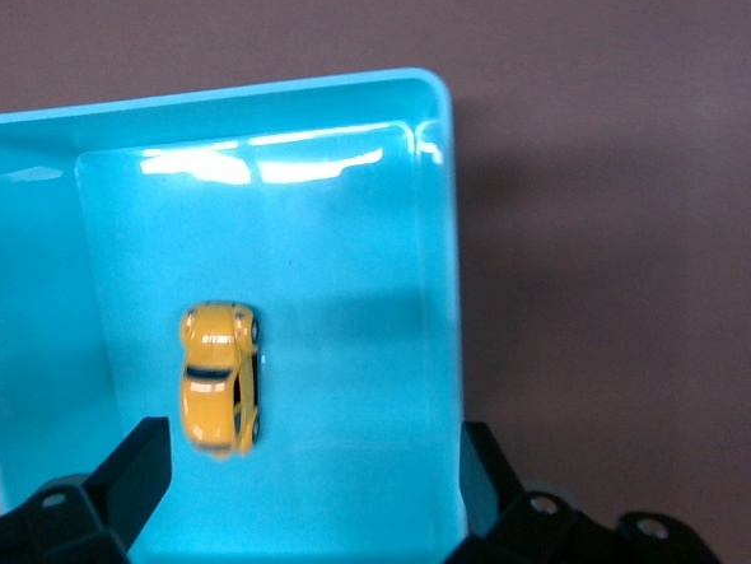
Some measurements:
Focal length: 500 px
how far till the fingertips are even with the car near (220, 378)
13.8 cm
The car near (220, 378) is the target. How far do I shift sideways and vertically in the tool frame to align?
Left by 6.8 cm / down by 2.1 cm
